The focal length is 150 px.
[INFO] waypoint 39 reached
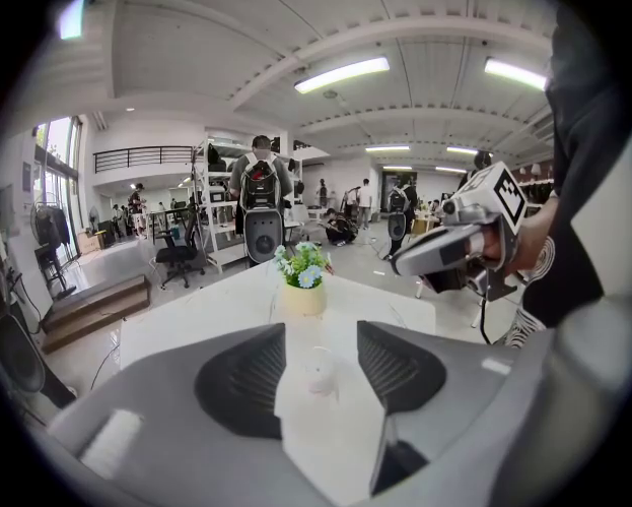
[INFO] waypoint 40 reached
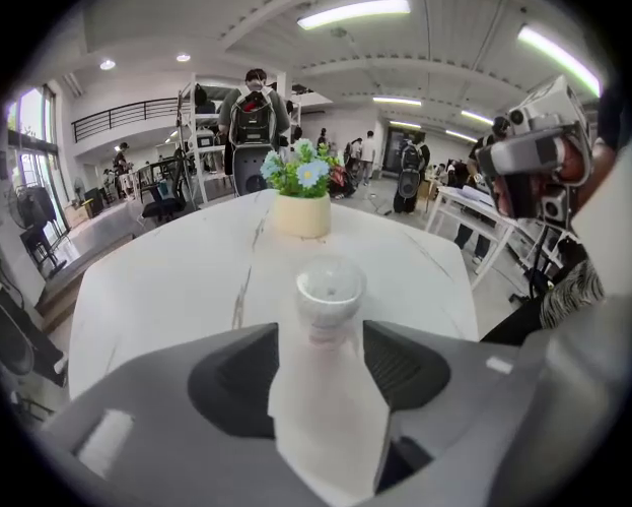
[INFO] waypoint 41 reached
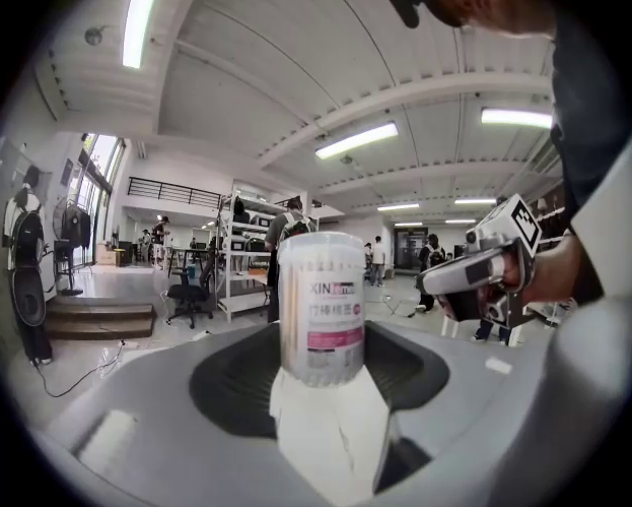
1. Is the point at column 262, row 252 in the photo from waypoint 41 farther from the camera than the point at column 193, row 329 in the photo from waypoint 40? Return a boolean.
true
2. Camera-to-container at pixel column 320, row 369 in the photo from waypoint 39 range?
around 0.25 metres
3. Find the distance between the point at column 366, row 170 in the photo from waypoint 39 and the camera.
around 4.78 metres
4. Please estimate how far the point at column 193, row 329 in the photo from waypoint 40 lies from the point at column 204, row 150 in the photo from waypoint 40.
around 2.26 metres
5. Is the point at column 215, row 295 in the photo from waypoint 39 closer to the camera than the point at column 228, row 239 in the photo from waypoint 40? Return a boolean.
false
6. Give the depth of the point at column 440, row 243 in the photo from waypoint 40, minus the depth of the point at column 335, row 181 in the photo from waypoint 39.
-4.87 metres
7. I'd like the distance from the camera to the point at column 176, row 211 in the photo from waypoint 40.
around 1.52 metres
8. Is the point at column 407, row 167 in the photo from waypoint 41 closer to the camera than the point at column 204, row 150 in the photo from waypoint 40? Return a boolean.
false
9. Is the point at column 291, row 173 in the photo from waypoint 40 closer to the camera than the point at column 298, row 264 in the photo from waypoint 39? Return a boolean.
true
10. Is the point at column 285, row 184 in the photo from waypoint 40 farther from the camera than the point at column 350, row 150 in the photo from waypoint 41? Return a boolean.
false
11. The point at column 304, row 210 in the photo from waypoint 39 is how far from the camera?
around 3.26 metres
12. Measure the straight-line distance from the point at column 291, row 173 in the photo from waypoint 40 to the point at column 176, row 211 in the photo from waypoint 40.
around 2.21 metres
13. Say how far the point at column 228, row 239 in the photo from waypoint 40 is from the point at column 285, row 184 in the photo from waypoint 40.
around 0.16 metres
